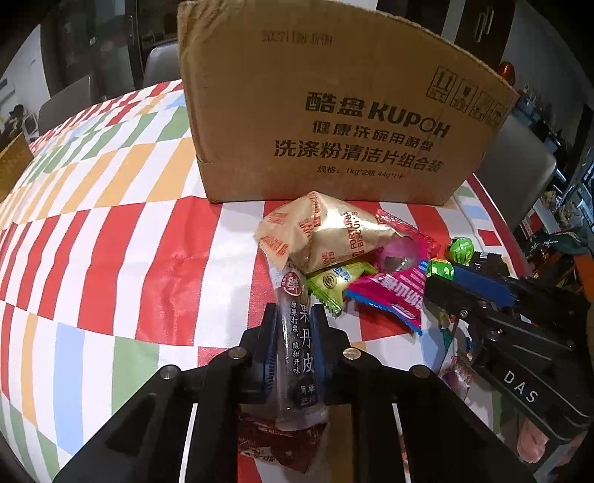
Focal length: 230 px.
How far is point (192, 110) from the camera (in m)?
0.100
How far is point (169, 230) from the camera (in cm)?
15.5
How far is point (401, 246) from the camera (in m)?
0.129
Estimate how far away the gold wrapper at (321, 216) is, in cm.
12.1
